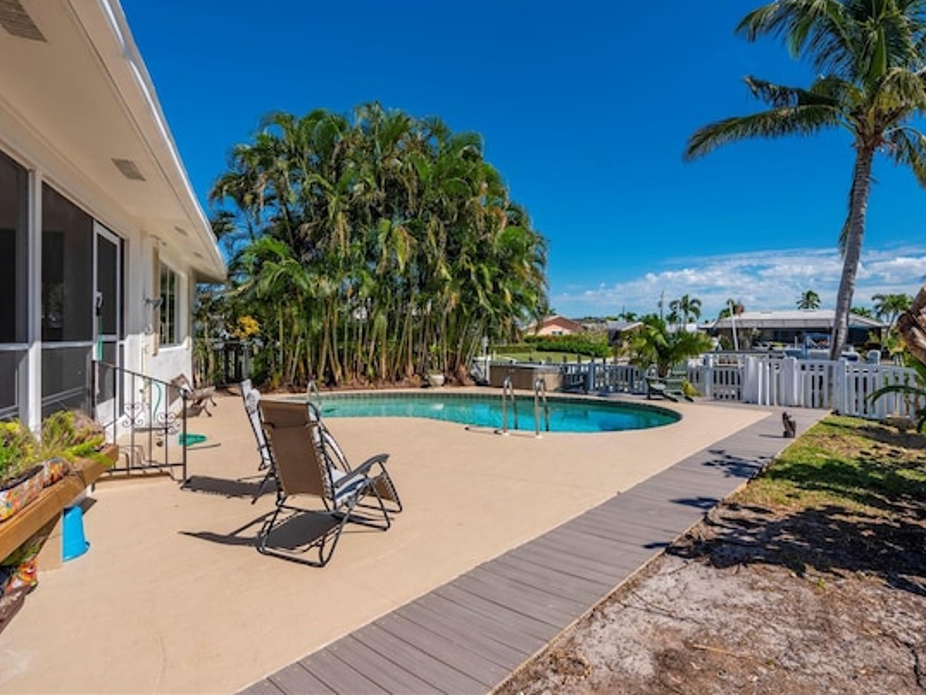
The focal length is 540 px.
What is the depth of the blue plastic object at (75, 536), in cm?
365.8
